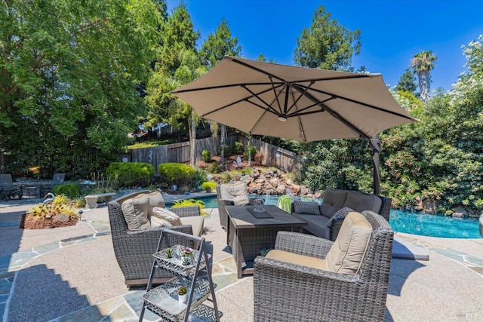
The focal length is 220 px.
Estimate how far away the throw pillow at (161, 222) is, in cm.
267.4
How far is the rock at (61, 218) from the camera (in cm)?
481.6
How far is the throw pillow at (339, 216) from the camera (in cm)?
301.6
